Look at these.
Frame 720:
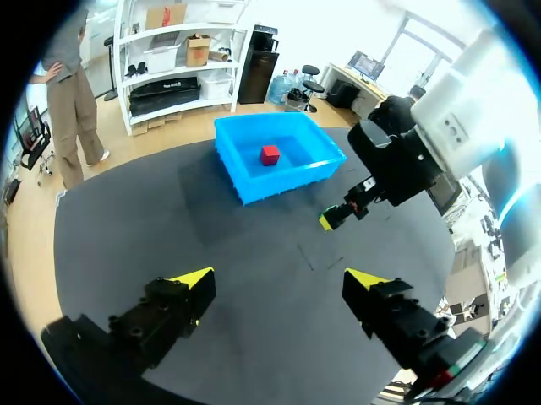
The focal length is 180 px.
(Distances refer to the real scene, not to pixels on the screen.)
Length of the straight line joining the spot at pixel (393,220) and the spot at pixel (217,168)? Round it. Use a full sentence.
A straight line from the spot at pixel (393,220) to the spot at pixel (217,168) would be 0.44 m long.
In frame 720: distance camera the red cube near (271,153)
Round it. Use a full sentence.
From where the picture was taken, the red cube near (271,153) is about 0.34 m away.
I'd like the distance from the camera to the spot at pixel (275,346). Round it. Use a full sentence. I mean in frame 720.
From where the picture was taken, the spot at pixel (275,346) is about 0.20 m away.
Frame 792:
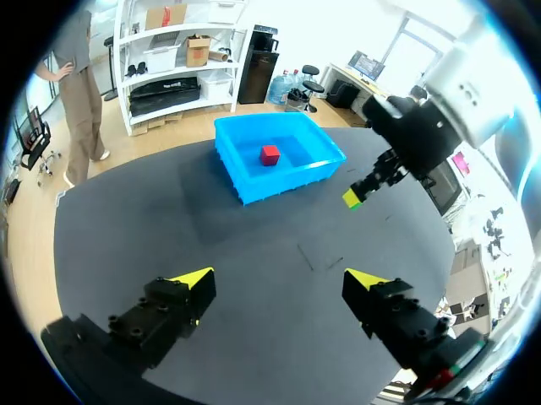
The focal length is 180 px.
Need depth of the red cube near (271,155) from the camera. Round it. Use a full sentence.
The image puts the red cube near (271,155) at a depth of 0.33 m.
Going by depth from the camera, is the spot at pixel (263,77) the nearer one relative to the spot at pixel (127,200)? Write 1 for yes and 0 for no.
0
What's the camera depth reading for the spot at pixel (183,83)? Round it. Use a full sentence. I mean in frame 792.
The spot at pixel (183,83) lies at roughly 1.21 m from the camera.
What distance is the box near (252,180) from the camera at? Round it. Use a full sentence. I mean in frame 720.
The box near (252,180) lies at roughly 0.24 m from the camera.
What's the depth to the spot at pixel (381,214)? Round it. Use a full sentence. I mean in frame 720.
The estimated depth of the spot at pixel (381,214) from the camera is 0.39 m.
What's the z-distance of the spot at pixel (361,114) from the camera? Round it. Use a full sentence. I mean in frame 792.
The scene depth at the spot at pixel (361,114) is 2.42 m.
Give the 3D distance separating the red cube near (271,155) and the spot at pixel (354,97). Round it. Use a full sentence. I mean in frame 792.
A straight line from the red cube near (271,155) to the spot at pixel (354,97) would be 2.88 m long.
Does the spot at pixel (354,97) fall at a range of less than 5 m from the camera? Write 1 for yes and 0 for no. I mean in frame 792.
1
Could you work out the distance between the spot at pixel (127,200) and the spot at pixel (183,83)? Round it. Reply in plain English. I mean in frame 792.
Straight-line distance, the spot at pixel (127,200) to the spot at pixel (183,83): 1.64 m.
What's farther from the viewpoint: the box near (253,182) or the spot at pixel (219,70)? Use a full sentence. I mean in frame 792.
Of the pair the box near (253,182) and the spot at pixel (219,70), the one farther out is the spot at pixel (219,70).
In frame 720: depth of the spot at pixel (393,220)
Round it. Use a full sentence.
The distance from the camera to the spot at pixel (393,220) is 0.40 m.
